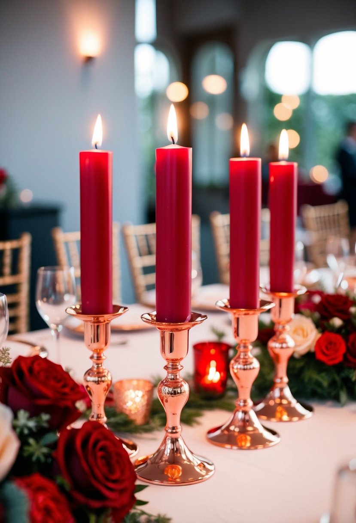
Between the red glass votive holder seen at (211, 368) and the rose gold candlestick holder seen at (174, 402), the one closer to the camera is the rose gold candlestick holder.
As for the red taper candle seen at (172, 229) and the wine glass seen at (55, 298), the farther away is the wine glass.
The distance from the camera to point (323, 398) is 123.7 cm.
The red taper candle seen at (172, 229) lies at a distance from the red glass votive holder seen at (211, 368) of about 30.3 cm.
